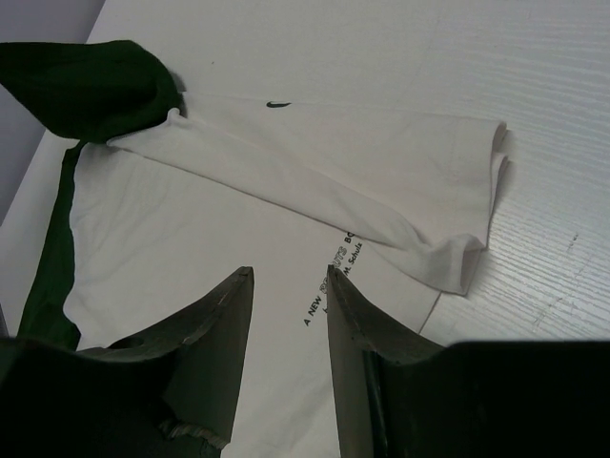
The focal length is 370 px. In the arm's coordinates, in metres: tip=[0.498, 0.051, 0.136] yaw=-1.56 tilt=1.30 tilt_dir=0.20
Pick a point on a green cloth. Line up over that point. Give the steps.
Green cloth: at (91, 93)
Spot straight below the gripper: (399, 313)
Gap right in the picture ~ -0.330 m
Gap up in the picture ~ 0.277 m
Picture right, in the arm's axes = (cos(yaw), sin(yaw)) = (cos(-1.56), sin(-1.56)) = (0.011, -1.000)
Picture up, in the arm's axes = (-sin(yaw), cos(yaw)) = (1.000, 0.011)
Move = gap right * picture right + gap up * picture up = -0.330 * (0.011, -1.000) + 0.277 * (1.000, 0.011) = (0.273, 0.333) m
Goal = tip + move = (0.498, 0.051) + (0.273, 0.333) = (0.771, 0.384) m
Distance to move = sqrt(0.273**2 + 0.333**2) = 0.431 m
Lined up before moving (within 0.02 m)? 0.431 >= 0.02, so no
